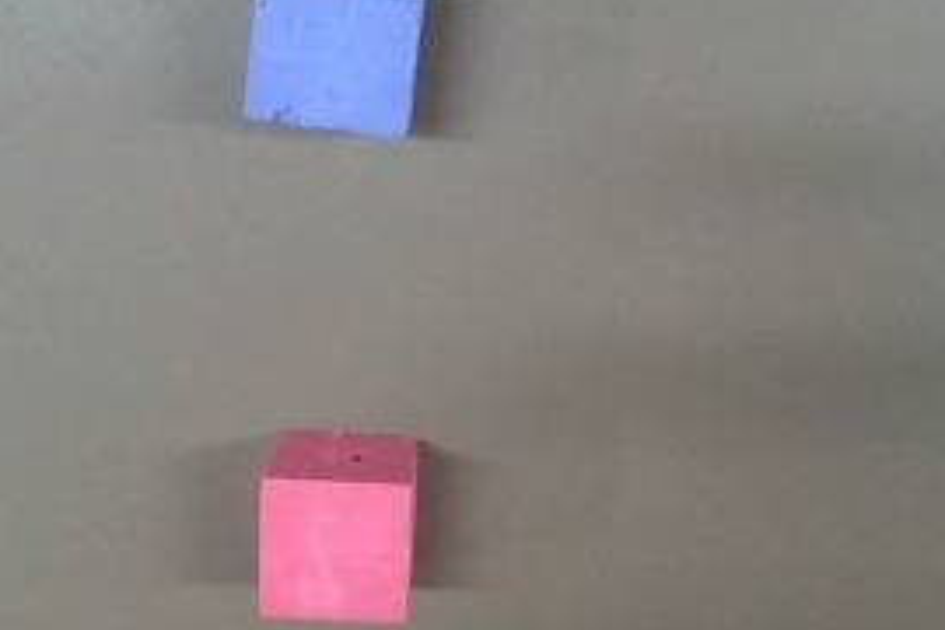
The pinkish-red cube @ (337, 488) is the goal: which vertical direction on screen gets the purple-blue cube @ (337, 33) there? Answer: down
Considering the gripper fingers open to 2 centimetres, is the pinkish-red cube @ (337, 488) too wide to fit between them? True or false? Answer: true
